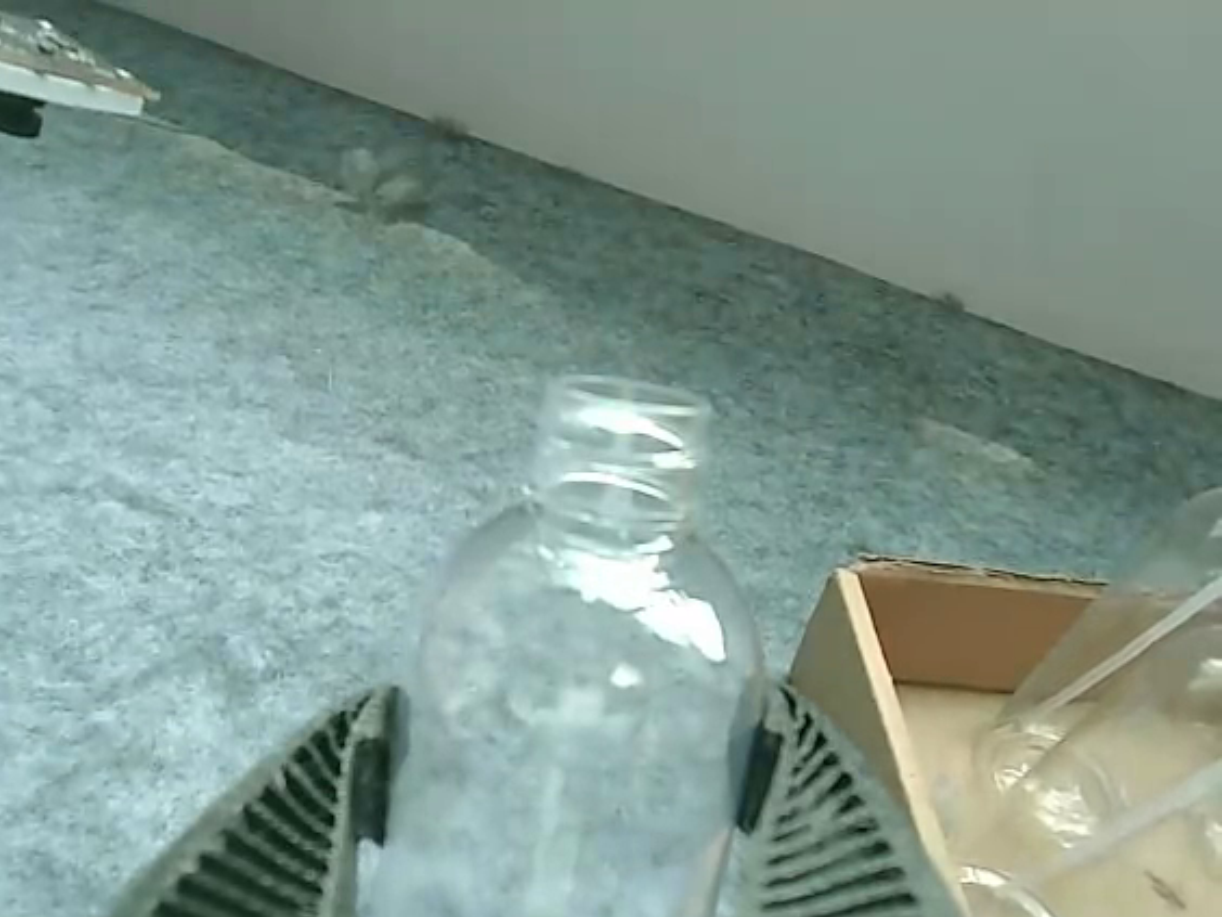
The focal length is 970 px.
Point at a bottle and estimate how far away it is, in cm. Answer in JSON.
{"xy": [583, 705], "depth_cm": 11.1}
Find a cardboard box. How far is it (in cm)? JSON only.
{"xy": [915, 649], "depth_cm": 25.5}
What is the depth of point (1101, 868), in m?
0.235
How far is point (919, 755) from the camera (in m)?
0.249
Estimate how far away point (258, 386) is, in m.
0.314
